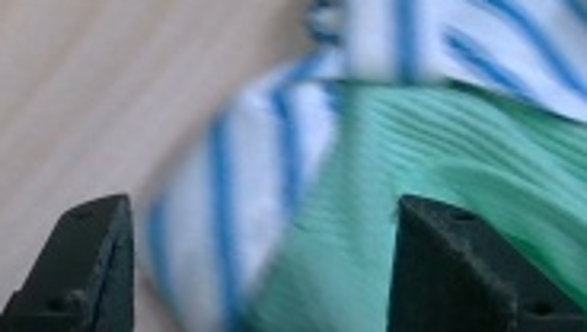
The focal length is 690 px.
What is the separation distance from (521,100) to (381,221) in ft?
0.122

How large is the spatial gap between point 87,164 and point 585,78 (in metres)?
0.108

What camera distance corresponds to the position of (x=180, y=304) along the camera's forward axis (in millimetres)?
134

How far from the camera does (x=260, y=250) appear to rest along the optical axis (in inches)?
5.19

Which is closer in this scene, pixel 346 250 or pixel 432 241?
pixel 432 241

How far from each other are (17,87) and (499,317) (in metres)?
0.126

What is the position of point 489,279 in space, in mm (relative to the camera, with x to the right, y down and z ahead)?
(21, 12, 78)

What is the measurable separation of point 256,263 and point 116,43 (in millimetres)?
72

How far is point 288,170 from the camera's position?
0.138 meters

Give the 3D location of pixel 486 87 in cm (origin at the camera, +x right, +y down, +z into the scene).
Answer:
(3.5, -1.4, 13.6)

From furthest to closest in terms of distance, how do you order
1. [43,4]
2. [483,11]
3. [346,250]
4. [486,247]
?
[43,4]
[483,11]
[346,250]
[486,247]

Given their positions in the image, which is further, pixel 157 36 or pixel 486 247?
pixel 157 36

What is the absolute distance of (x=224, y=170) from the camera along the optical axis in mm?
137

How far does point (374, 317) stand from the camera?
122 mm

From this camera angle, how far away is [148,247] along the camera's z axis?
14.2 cm

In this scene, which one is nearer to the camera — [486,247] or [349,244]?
[486,247]

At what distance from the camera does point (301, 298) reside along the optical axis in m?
0.129

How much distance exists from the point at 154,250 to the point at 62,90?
4.9 centimetres

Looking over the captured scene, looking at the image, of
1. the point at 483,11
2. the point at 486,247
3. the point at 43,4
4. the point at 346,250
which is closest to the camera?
the point at 486,247

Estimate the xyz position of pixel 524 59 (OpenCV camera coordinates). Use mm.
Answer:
(46, -21, 149)

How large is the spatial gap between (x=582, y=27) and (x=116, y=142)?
0.338 feet

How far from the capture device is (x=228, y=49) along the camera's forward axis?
0.174 meters

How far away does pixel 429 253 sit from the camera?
0.091m
